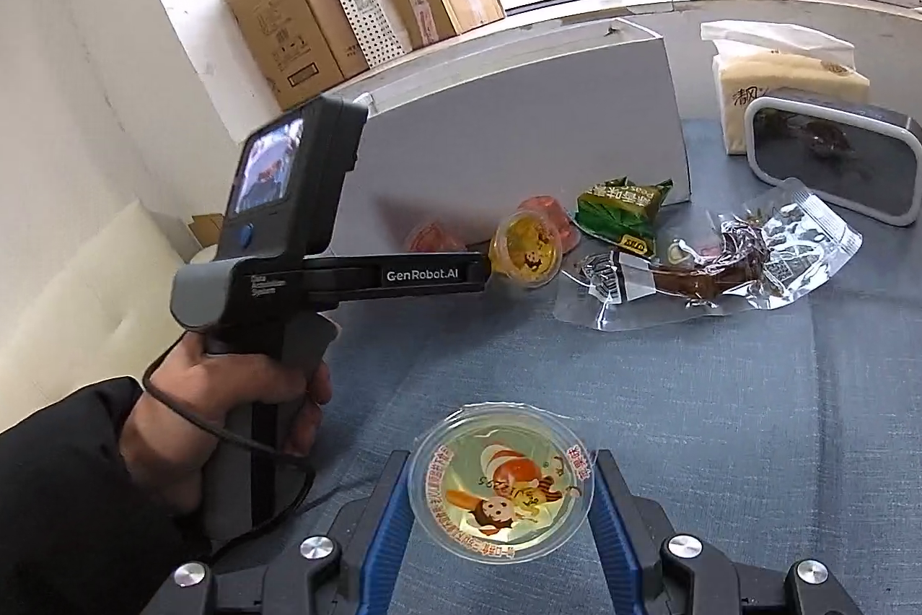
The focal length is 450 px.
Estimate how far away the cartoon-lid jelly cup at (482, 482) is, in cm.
11.1
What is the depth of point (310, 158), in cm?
17.2
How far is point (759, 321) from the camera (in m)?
0.19
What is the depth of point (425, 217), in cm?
31.7
